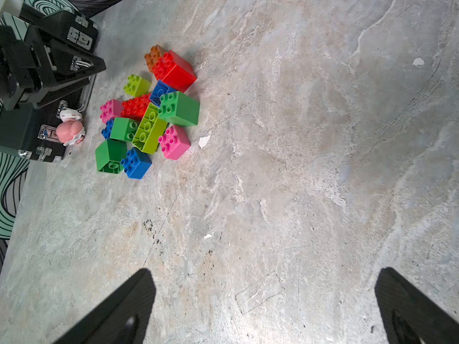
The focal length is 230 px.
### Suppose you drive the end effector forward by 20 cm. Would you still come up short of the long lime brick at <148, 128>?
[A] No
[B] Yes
B

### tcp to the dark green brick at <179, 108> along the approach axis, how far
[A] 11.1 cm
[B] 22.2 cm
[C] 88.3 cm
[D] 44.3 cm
B

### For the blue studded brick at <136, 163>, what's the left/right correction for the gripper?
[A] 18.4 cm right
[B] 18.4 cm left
B

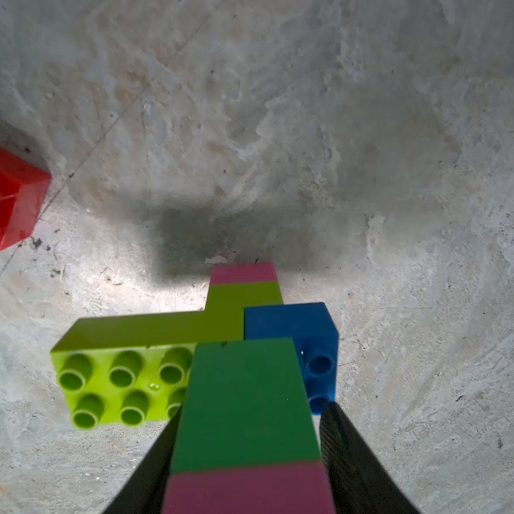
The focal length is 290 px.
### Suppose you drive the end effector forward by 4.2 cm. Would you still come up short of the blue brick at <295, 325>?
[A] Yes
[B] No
B

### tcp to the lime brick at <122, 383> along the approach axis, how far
0.7 cm.

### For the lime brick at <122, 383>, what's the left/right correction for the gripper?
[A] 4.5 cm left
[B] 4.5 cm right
A

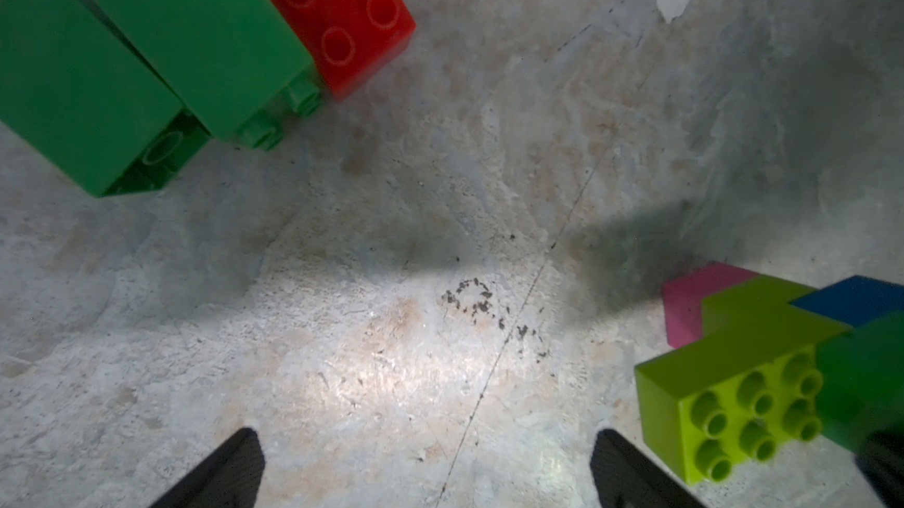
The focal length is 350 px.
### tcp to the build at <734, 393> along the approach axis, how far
1.2 cm.

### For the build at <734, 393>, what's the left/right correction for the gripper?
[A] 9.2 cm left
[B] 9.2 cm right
B

